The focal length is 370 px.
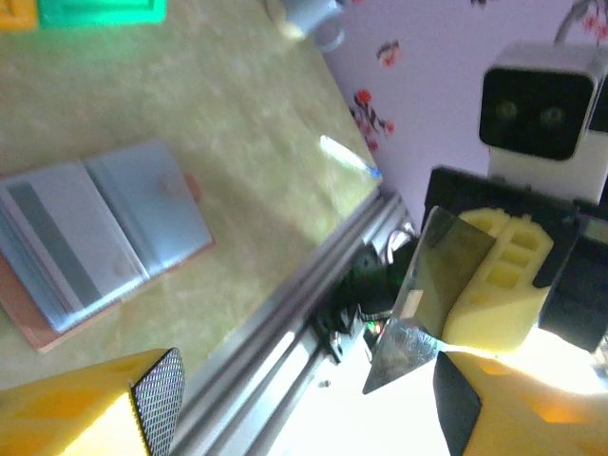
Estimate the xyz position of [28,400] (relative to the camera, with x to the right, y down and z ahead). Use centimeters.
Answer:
(-4.9, 3.1, 6.6)

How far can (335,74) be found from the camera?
0.71 meters

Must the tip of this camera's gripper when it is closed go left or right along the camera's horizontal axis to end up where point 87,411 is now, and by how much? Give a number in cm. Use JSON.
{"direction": "left", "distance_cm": 3.8}

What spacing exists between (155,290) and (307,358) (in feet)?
0.60

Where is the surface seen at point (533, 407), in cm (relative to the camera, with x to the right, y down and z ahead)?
(4.3, 3.4, 6.9)

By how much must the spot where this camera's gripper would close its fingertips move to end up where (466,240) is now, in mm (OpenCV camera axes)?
(59, -25, 42)

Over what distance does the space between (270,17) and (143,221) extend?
42.4cm

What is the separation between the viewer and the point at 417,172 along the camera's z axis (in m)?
0.72

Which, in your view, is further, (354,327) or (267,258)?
(354,327)

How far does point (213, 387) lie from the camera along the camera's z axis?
299 millimetres

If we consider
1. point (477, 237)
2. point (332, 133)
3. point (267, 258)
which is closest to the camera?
point (477, 237)

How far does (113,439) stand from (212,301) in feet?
0.86

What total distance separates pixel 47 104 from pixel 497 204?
0.30 metres

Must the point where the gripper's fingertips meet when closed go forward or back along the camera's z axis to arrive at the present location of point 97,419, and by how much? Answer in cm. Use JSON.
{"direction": "back", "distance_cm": 3.5}

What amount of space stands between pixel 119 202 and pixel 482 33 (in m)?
0.60

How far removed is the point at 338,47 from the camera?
2.256 ft

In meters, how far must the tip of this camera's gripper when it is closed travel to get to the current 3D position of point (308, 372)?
0.32

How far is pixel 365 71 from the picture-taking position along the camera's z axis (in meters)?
0.69

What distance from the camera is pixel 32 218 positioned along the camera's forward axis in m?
0.22

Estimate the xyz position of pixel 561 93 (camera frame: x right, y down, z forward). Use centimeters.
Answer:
(10.4, -5.4, 14.9)

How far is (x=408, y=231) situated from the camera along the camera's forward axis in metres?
0.73

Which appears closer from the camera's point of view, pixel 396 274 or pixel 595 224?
pixel 595 224

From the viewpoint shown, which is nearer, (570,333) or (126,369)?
(126,369)

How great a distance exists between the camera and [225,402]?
0.30m

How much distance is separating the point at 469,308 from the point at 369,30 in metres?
0.64

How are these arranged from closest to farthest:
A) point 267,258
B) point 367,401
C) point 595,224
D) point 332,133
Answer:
point 595,224 → point 267,258 → point 367,401 → point 332,133

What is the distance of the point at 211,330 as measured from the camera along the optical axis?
31.2 cm
